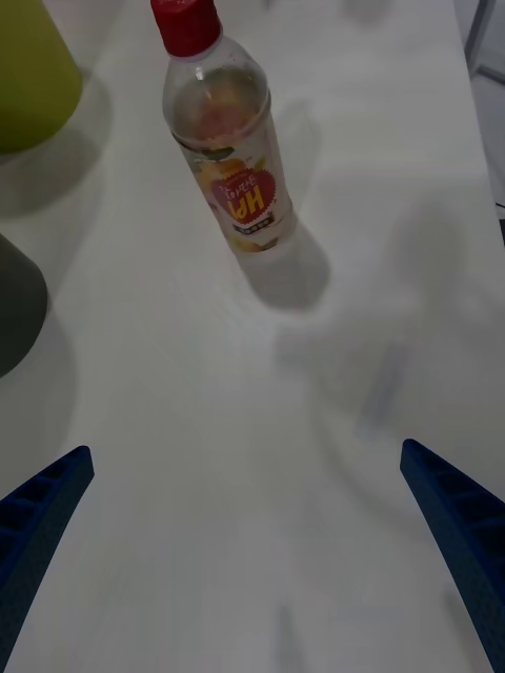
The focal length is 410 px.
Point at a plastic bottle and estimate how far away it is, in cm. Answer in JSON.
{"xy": [220, 108], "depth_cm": 23.7}
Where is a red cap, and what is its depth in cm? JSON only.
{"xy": [179, 26], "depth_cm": 20.2}
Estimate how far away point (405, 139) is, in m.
0.387
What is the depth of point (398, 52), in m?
0.420
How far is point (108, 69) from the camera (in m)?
0.503
